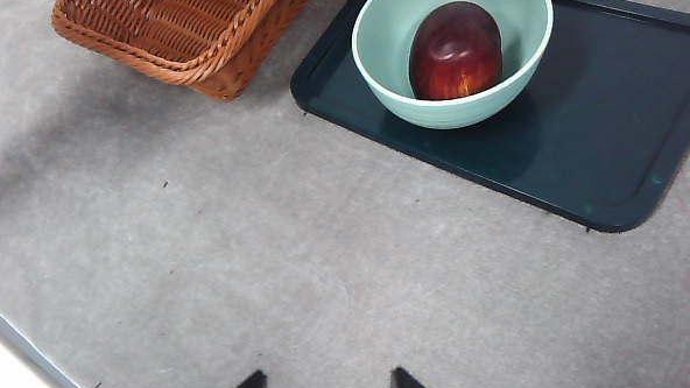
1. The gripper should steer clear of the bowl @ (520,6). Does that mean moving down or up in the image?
down
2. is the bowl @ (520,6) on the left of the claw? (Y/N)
N
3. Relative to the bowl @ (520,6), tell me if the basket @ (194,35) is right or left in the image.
left
